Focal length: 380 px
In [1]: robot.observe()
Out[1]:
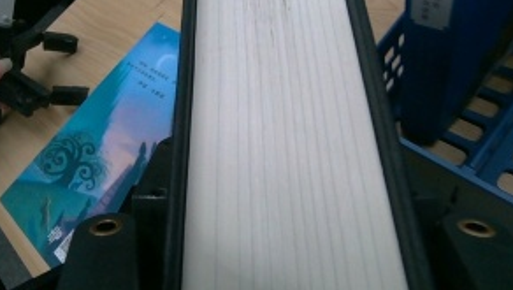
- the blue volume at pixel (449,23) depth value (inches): 7.5
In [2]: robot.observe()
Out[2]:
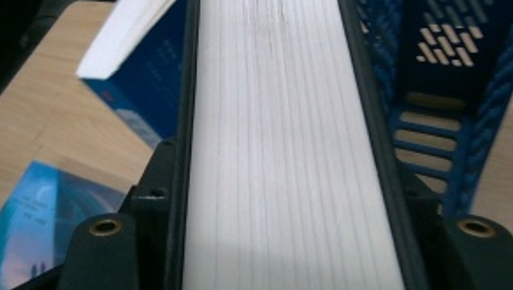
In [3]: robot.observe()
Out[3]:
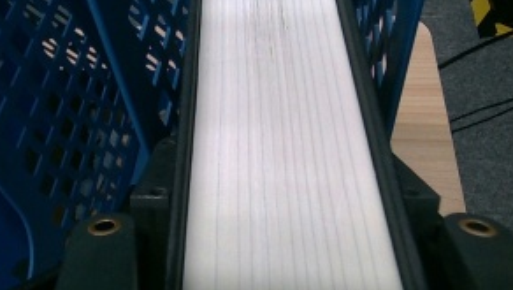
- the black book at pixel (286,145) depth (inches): 3.0
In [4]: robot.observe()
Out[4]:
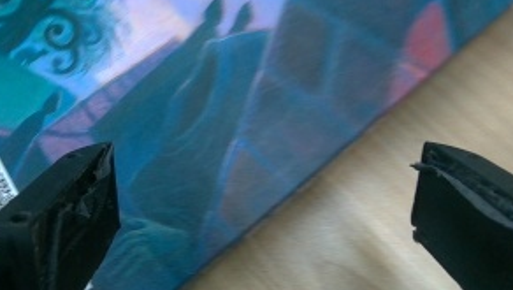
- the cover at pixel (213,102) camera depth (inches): 5.0
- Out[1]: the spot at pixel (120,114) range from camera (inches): 14.1
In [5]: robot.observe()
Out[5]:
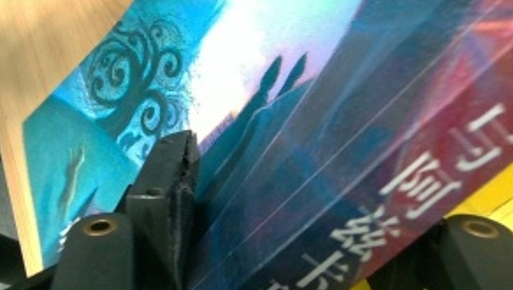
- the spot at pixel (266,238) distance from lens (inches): 2.8
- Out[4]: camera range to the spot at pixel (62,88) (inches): 5.2
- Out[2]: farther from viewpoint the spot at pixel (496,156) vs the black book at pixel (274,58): spot at pixel (496,156)
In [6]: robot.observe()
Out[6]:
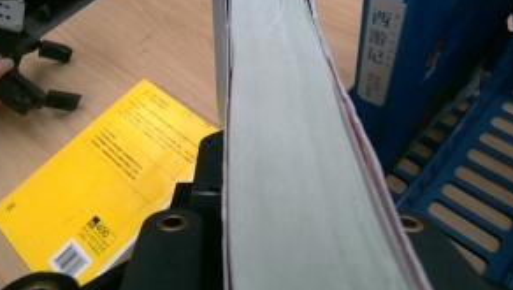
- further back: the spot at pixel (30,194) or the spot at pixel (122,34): spot at pixel (122,34)
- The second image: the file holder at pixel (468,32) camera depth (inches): 13.4
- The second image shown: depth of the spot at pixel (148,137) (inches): 11.0
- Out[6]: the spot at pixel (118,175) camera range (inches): 15.1
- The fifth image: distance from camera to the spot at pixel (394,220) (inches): 2.6
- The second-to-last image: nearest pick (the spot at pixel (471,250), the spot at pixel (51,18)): spot at pixel (471,250)
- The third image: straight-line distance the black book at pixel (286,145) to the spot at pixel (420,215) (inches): 1.2
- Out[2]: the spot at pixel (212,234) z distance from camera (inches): 2.7
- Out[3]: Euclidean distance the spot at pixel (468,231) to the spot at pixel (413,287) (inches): 0.6
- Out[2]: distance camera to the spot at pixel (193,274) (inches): 2.5
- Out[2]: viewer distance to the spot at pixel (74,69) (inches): 24.4
